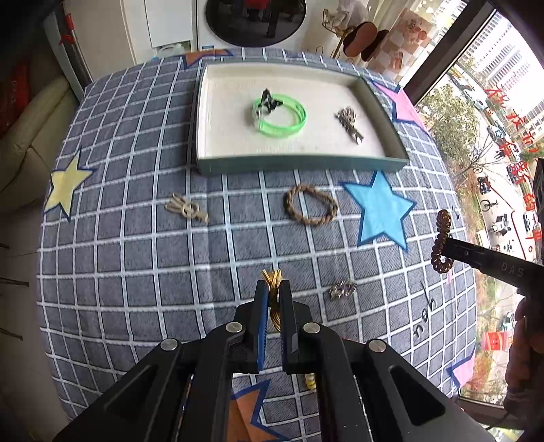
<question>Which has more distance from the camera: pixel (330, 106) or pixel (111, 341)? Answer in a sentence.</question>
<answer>Of pixel (111, 341) and pixel (330, 106), the camera is farther from pixel (330, 106).</answer>
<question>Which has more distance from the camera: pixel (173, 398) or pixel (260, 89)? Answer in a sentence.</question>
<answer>Of pixel (260, 89) and pixel (173, 398), the camera is farther from pixel (260, 89).</answer>
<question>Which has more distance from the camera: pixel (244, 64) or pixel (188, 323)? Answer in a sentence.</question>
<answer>Of pixel (188, 323) and pixel (244, 64), the camera is farther from pixel (244, 64).</answer>
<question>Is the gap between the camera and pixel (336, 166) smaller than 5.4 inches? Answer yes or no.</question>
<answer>No</answer>
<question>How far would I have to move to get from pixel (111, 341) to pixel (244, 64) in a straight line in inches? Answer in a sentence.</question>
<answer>Pixel (111, 341) and pixel (244, 64) are 17.6 inches apart.</answer>
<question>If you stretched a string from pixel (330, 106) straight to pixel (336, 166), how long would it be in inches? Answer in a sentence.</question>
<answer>The vector from pixel (330, 106) to pixel (336, 166) has a length of 5.5 inches.</answer>
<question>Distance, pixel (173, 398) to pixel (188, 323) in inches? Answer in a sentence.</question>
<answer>The vector from pixel (173, 398) to pixel (188, 323) has a length of 6.6 inches.</answer>
